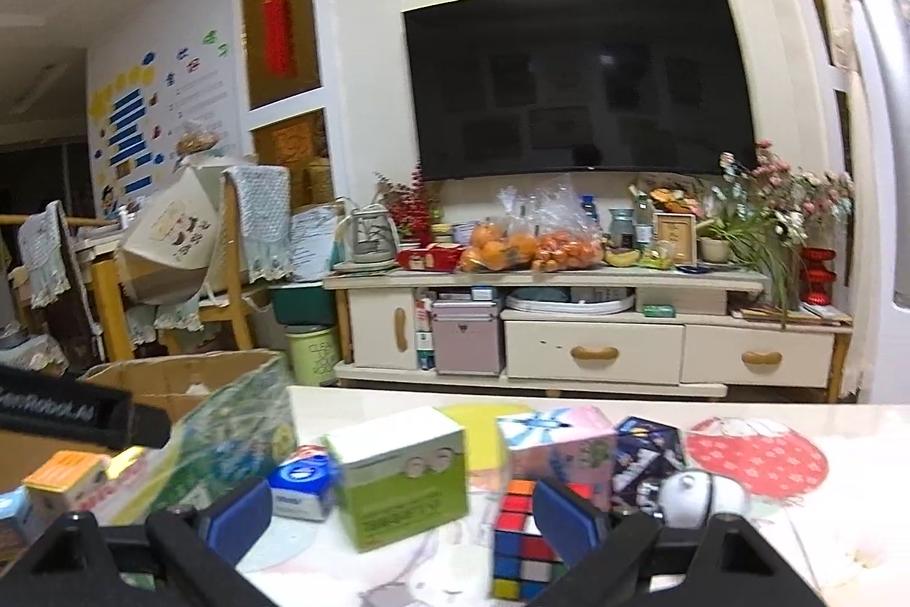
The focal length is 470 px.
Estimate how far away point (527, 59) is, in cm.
127.9
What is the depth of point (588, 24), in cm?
114.9
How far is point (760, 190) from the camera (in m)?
1.101
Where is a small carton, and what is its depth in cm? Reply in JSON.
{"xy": [398, 470], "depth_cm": 28.4}
